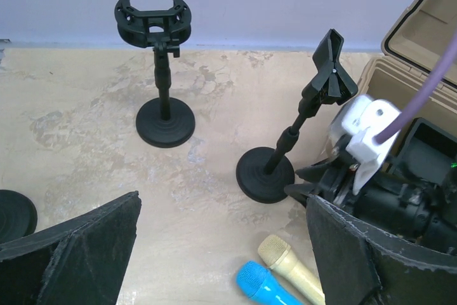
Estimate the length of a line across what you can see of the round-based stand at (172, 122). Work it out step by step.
Physical span ≈ 10.7 cm
Edges: (136, 122), (195, 122)
Span in the image = 195 - 136 = 59 px
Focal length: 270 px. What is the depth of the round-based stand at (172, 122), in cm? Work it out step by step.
Distance = focal length * physical span / span in the image = 270 * 10.7 / 59 = 49.0 cm
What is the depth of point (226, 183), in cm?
49.0
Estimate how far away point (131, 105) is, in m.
0.530
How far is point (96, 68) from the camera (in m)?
0.555
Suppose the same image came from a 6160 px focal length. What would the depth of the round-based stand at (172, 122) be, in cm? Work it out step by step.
Distance = focal length * physical span / span in the image = 6160 * 10.7 / 59 = 1117.2 cm
